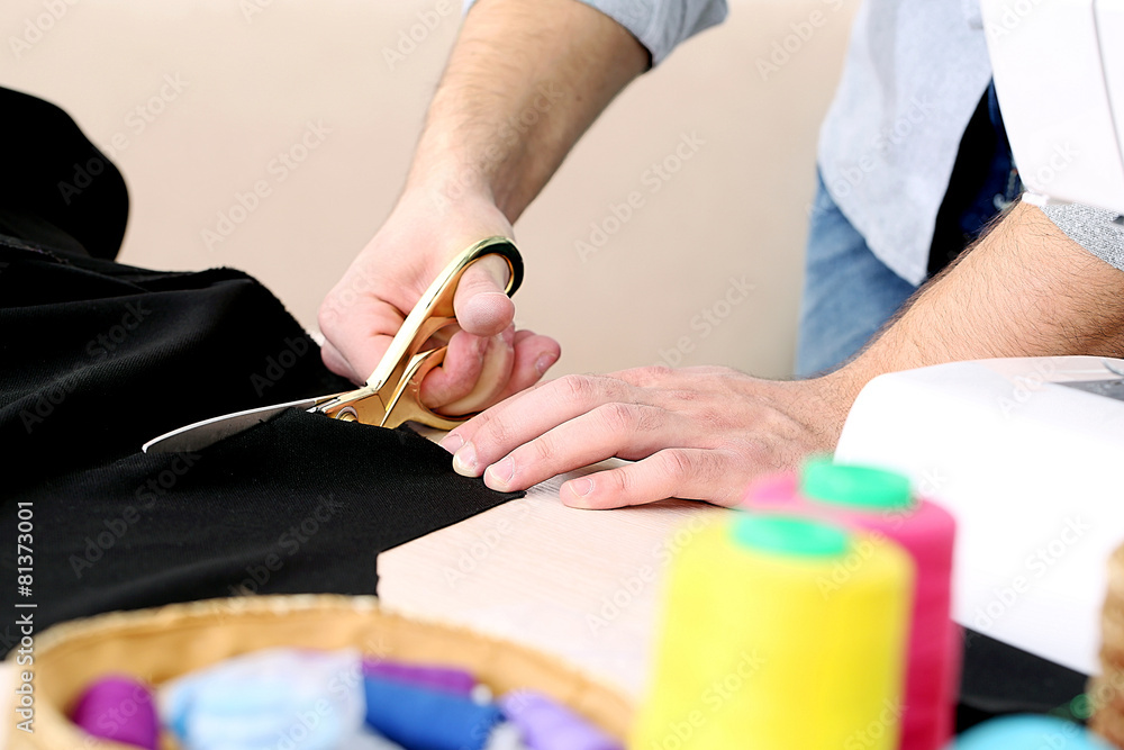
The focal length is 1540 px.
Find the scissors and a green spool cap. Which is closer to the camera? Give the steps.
Scissors: at (384, 379), depth ≈ 73.3 cm
Green spool cap: at (790, 536), depth ≈ 38.4 cm
Comparison: 38.4 < 73.3
Closer to the camera: green spool cap
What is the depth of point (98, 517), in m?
0.600
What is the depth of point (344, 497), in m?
0.631
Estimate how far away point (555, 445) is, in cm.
67.6
